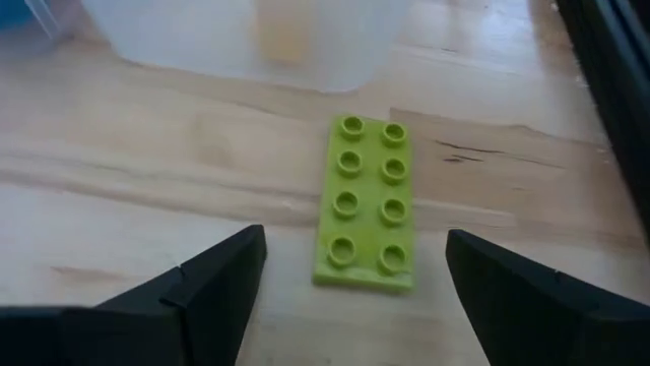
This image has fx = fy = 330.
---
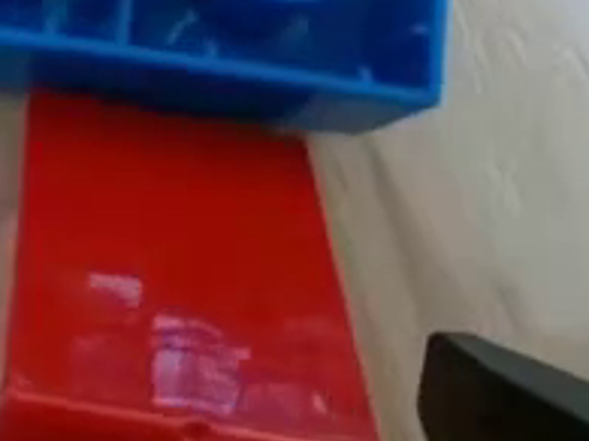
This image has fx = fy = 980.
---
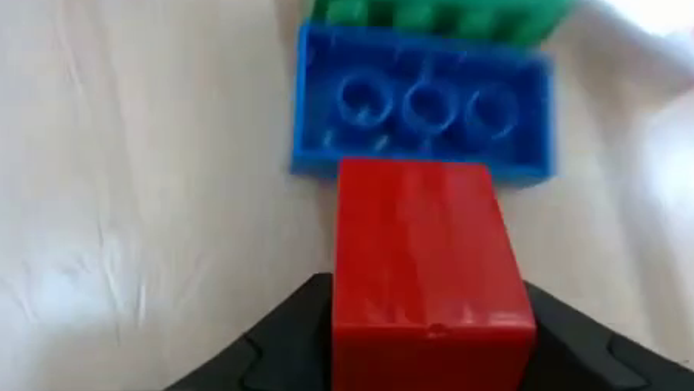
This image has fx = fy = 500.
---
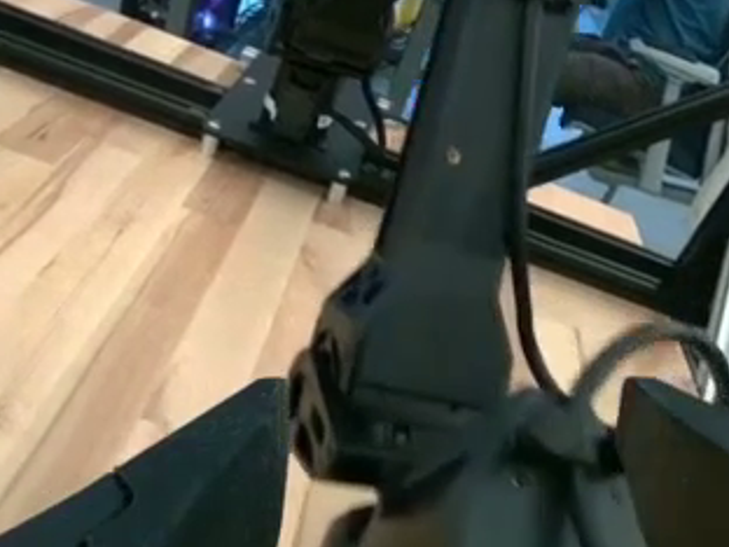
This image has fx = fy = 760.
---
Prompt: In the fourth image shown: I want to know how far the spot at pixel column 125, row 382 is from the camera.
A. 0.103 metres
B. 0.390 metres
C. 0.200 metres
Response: B. 0.390 metres

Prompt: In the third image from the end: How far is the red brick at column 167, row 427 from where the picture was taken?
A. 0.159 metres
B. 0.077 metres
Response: B. 0.077 metres

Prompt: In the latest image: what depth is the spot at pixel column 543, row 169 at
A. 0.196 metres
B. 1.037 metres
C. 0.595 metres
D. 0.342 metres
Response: C. 0.595 metres

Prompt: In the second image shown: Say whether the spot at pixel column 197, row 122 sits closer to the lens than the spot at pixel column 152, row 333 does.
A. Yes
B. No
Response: B. No

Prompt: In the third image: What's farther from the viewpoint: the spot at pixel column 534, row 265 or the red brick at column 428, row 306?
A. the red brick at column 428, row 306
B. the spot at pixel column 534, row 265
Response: B. the spot at pixel column 534, row 265

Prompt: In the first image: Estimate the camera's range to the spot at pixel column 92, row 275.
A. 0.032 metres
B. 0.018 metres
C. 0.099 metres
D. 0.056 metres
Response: C. 0.099 metres

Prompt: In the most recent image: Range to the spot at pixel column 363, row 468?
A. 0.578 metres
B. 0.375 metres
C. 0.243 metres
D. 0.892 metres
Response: C. 0.243 metres

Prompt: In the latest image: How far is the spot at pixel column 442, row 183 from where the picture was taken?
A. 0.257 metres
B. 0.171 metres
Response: A. 0.257 metres

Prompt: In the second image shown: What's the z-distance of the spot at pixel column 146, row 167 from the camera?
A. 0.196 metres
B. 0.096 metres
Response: B. 0.096 metres

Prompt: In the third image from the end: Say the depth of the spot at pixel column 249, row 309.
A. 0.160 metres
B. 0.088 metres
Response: B. 0.088 metres

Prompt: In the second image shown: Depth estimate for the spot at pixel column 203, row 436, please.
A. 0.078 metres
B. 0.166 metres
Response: A. 0.078 metres

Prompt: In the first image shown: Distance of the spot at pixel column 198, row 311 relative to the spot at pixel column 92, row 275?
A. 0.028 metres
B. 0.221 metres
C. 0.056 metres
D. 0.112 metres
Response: C. 0.056 metres

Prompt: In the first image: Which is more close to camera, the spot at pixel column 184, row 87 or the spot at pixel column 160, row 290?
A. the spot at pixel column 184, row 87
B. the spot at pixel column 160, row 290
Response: B. the spot at pixel column 160, row 290

